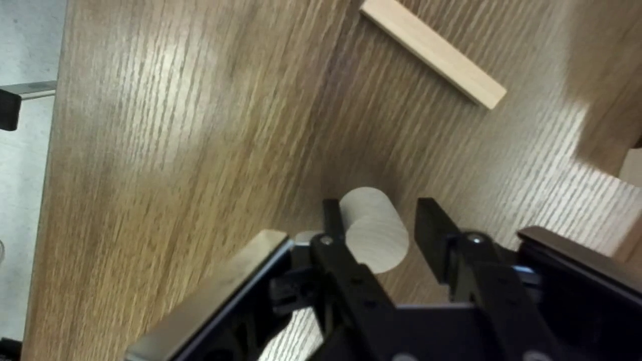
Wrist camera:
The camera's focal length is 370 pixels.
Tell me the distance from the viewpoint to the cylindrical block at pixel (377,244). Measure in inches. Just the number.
6.3
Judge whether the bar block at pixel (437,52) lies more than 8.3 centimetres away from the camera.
Yes
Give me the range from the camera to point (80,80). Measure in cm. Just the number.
16.3
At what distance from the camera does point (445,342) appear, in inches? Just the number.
3.2
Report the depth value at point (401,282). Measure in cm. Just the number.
20.6
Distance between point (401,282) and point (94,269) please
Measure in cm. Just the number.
16.6
